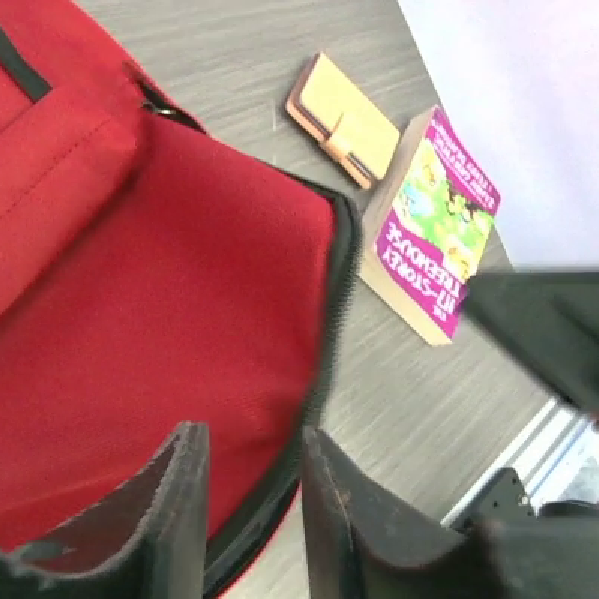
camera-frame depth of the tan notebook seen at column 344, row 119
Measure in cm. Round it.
Around 51 cm.
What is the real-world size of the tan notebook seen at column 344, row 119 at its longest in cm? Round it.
around 11 cm
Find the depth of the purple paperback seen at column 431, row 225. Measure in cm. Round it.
The camera is 55 cm from the purple paperback seen at column 431, row 225.
